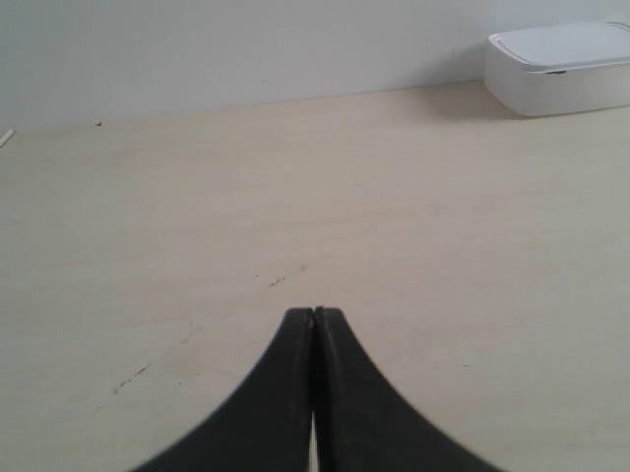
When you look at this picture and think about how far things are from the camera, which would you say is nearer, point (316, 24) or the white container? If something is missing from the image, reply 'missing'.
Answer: the white container
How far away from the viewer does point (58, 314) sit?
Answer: 0.374 m
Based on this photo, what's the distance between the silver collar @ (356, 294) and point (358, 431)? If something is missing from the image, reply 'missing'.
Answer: missing
